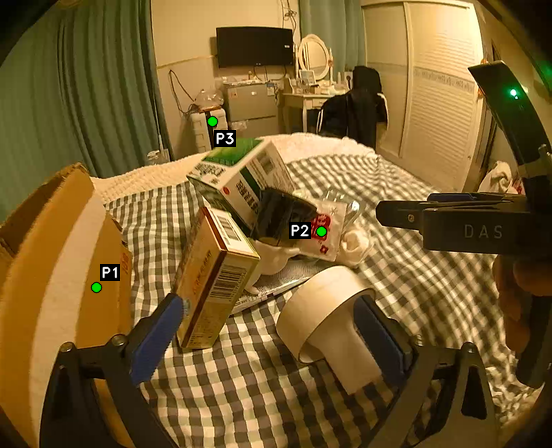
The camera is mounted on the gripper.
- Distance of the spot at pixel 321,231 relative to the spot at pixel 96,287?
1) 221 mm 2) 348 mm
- 1)
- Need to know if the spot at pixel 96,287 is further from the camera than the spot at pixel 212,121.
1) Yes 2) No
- 2)
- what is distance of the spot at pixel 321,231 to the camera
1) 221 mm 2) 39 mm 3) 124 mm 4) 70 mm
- 1)
